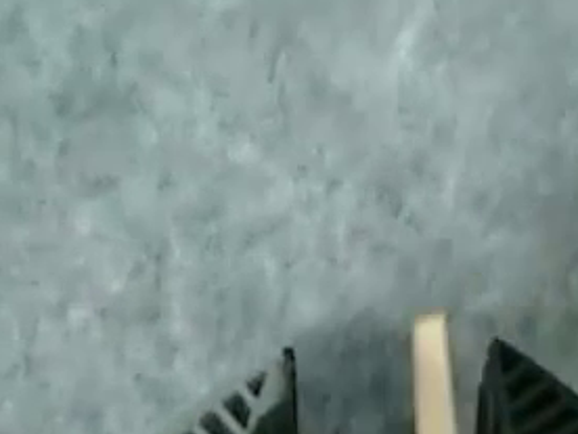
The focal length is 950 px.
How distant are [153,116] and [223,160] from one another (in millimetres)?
11

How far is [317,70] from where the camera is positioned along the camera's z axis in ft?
0.45

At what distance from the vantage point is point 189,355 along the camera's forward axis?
0.14 m

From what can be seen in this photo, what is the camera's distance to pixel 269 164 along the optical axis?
13.7cm

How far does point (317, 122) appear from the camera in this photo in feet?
0.45

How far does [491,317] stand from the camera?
140mm

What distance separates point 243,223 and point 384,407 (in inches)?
1.37

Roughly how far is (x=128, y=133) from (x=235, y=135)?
0.01 m

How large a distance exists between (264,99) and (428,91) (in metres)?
0.02

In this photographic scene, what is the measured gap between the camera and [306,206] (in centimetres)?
13.8

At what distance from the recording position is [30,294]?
0.14 metres

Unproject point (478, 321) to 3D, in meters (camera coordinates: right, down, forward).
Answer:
(0.028, 0.016, 0.140)

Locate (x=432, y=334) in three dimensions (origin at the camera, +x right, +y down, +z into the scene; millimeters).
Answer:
(21, 17, 138)

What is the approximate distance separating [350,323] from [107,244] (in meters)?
0.04

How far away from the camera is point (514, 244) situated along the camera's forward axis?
0.459 feet

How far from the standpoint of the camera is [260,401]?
116mm

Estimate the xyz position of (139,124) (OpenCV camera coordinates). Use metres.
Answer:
(-0.021, -0.013, 0.136)
